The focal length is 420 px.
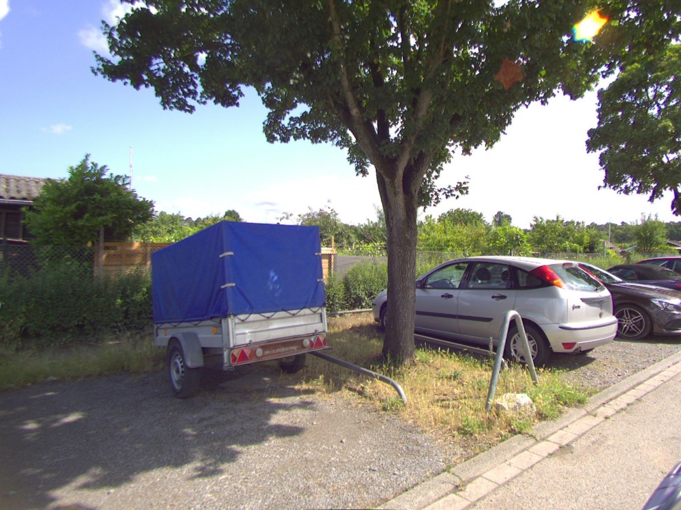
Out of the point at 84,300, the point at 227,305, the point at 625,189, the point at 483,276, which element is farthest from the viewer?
the point at 625,189

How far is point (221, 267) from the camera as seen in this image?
4.01 meters

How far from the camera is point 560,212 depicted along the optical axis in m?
32.6

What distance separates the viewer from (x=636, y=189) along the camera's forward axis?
15.4 metres

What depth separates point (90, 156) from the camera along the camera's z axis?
8427 mm

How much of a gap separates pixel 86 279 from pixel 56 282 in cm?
42

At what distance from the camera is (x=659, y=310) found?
7.29 m

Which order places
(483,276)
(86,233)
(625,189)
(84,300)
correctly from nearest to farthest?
(483,276) → (84,300) → (86,233) → (625,189)

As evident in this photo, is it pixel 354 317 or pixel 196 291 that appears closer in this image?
pixel 196 291

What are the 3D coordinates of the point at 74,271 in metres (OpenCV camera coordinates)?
(-4.63, 0.27, 7.54)

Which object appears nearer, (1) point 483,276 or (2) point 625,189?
(1) point 483,276

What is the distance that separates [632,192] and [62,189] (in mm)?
17993

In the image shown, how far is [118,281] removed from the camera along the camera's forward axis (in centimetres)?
811

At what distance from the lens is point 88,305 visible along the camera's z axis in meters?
7.32

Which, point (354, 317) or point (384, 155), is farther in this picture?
point (354, 317)

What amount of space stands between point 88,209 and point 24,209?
1.77 m

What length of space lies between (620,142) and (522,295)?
14.3 meters

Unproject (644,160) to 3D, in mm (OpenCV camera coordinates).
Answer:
(11095, -3328, 14980)

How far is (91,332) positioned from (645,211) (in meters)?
46.3

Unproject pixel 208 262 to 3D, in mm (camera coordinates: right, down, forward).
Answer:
(-1293, 76, 4224)

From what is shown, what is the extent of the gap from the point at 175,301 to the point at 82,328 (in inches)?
145

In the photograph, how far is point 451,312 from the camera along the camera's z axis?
21.5 ft

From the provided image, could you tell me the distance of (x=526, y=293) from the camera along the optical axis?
5635 mm
